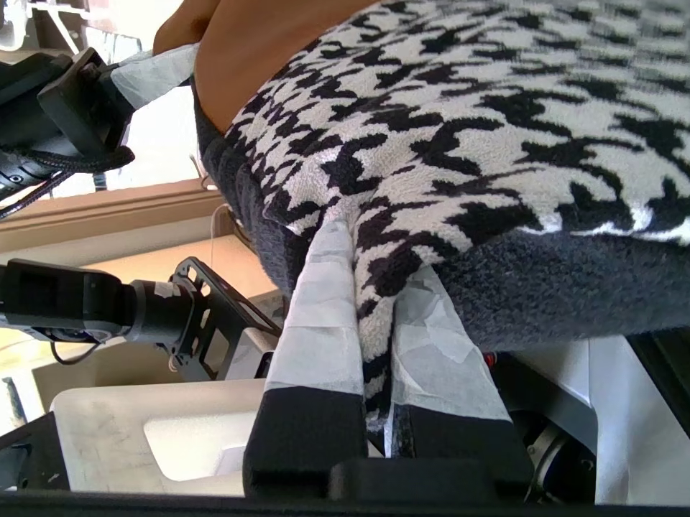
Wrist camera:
[request] delta depth pixel (225, 373) vs pixel (183, 44)?
a) 919 mm b) 575 mm c) 360 mm
[reply] c)
[request] So how far is pixel (226, 301) from pixel (183, 44)?
a) 1971 mm b) 454 mm c) 4106 mm d) 946 mm
[reply] b)
[request] distance pixel (540, 385) and pixel (225, 373)
a) 413 mm b) 231 mm
[reply] a)
